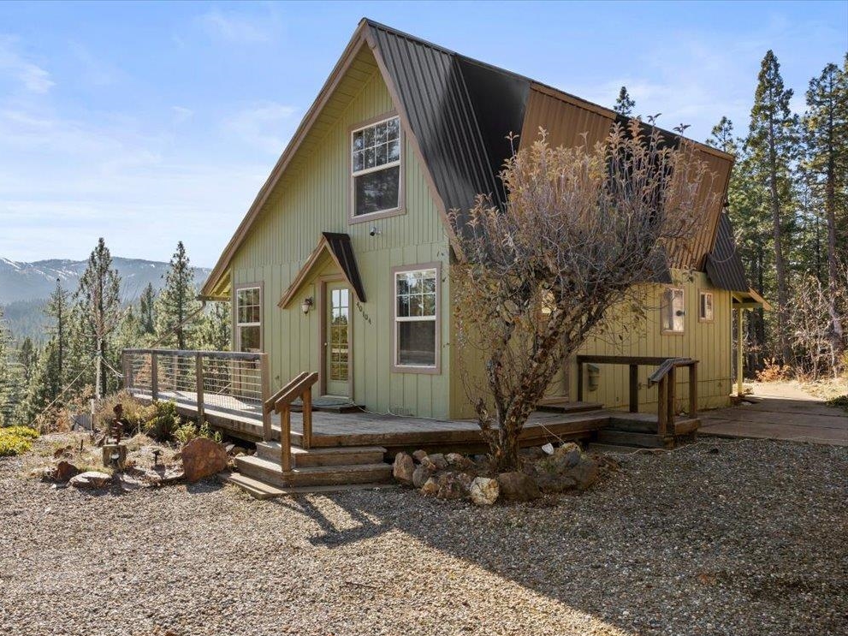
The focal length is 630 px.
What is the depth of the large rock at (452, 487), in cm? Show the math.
Edges: (437, 483), (470, 483)
Physical size ≈ 33.3 cm
Size in the image = 470 - 437 = 33 px
Distance = focal length * physical size / size in the image = 630 * 33.3 / 33 = 635.7 cm
